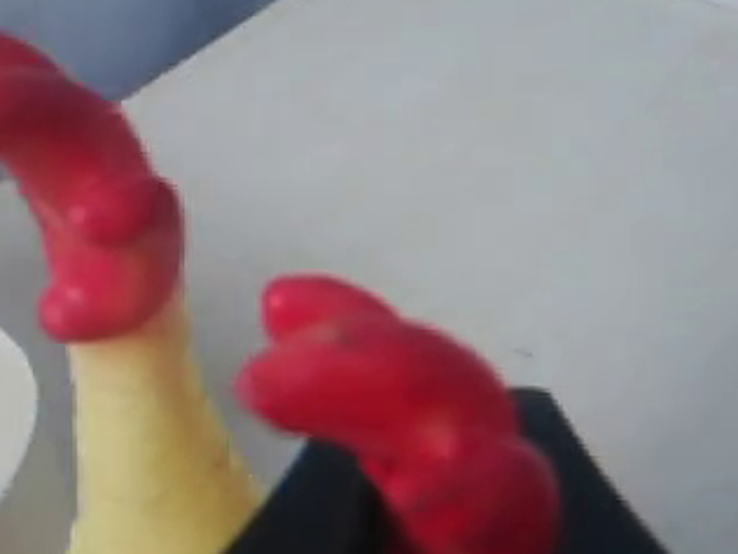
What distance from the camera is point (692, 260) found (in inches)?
22.23

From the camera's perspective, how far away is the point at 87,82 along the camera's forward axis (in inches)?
32.63

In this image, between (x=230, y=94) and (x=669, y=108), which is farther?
(x=230, y=94)

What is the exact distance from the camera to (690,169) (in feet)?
2.024

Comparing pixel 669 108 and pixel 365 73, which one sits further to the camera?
pixel 365 73

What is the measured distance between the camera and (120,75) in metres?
0.848

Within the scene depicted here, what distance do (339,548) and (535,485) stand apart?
1.8cm

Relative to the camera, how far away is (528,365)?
0.527 meters

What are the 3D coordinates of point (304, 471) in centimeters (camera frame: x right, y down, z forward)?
(-0.5, 1.6, 9.8)

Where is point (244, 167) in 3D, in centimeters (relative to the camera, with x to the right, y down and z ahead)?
(-7.1, -6.3, 65.6)

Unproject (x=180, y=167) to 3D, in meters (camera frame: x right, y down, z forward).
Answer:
(-0.107, -0.063, 0.662)

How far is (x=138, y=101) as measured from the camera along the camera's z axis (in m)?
0.717

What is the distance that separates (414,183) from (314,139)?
7.6 cm

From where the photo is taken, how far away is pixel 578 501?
93 mm

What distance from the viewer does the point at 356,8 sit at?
0.776 m

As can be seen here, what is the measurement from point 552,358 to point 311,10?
1.176ft

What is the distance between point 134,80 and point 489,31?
11.07 inches

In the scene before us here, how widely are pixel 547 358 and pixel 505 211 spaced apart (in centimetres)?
10.6

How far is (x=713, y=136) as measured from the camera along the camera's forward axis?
0.635m

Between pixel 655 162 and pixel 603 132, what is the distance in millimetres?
40
